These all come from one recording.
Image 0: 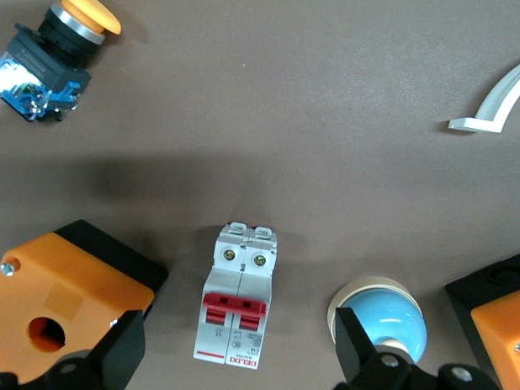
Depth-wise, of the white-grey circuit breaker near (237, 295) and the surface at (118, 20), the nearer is the white-grey circuit breaker near (237, 295).
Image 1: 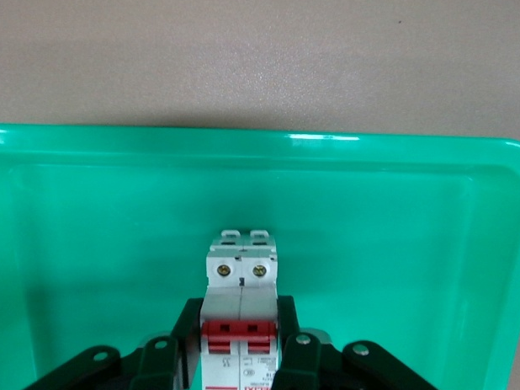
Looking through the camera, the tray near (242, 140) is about 16.5 centimeters away.
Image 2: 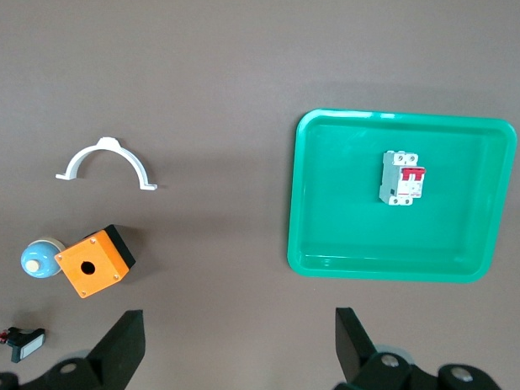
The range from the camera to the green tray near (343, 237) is 54.0 centimeters.
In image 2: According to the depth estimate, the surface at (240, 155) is 51.0 centimeters from the camera.
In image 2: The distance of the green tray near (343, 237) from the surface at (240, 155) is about 21.6 centimeters.
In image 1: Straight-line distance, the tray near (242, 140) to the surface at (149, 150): 4.8 centimeters.
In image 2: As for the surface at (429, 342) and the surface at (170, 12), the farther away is the surface at (429, 342).
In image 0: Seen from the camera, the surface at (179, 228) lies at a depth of 23.0 centimeters.
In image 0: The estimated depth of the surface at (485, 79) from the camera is 20.1 centimeters.
